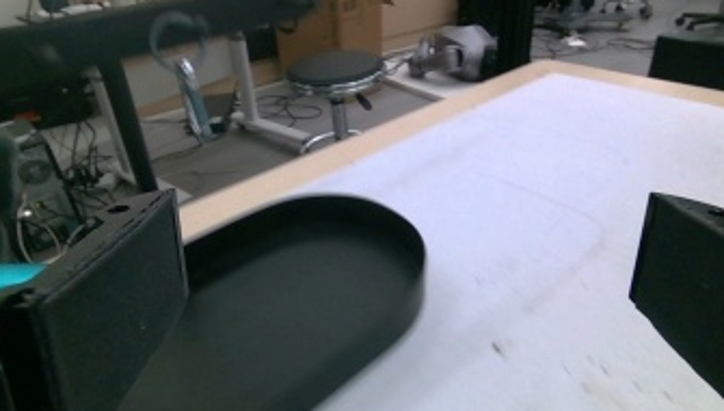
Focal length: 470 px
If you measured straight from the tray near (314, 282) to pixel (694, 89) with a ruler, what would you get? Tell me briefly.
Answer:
Around 63.6cm.
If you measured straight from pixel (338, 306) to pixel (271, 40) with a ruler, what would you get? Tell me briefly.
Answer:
Around 256.2cm.
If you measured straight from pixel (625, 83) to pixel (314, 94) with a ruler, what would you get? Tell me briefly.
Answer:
Around 88.5cm.
